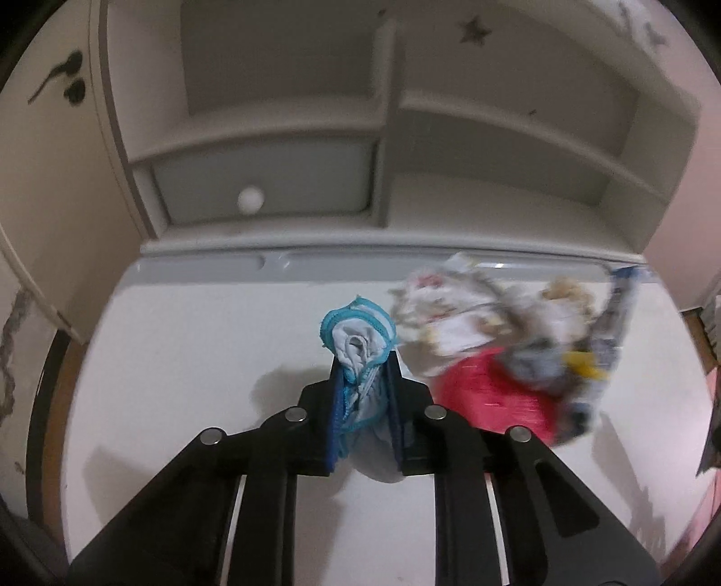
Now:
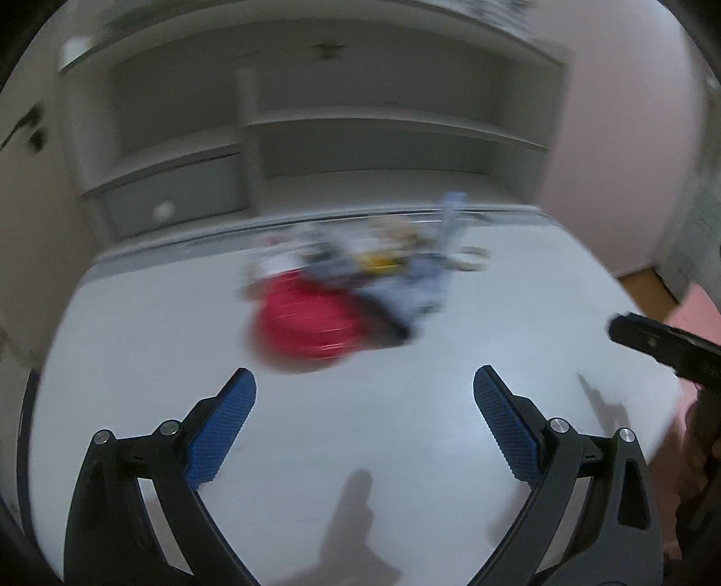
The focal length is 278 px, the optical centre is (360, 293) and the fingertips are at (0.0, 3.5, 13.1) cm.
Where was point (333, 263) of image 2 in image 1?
[547, 359]
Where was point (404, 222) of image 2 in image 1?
[581, 289]
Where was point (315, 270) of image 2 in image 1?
[528, 366]
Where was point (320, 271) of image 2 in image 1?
[534, 368]
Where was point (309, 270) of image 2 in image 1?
[517, 362]
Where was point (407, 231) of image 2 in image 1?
[584, 301]
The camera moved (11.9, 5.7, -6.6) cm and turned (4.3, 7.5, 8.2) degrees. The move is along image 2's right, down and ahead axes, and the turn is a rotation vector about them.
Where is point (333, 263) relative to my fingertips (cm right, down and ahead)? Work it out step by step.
Same point in image 1: (547, 359)
Lens distortion: too large to triangulate
Estimated depth ~ 20.3 cm
Right of the camera = (x - centre x) * depth / focal length = (333 - 360) * 20.3 / 278 = -2.0 cm
Down from the camera = (y - centre y) * depth / focal length = (263 - 293) * 20.3 / 278 = -2.2 cm
Offset = (right, down, depth) - fingertips = (-2.0, -2.2, 20.3) - (0.0, 3.5, 13.1) = (-2.0, -5.7, 7.2) cm
Between the fingers? no
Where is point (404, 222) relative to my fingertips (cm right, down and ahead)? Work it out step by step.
Same point in image 1: (581, 289)
Lens distortion: too large to triangulate
Estimated depth ~ 27.4 cm
Right of the camera ~ 4.5 cm
Down from the camera ~ -7.2 cm
Offset = (right, down, depth) - fingertips = (4.5, -7.2, 27.4) - (0.0, 3.5, 13.1) = (4.5, -10.7, 14.3) cm
Between the fingers? no
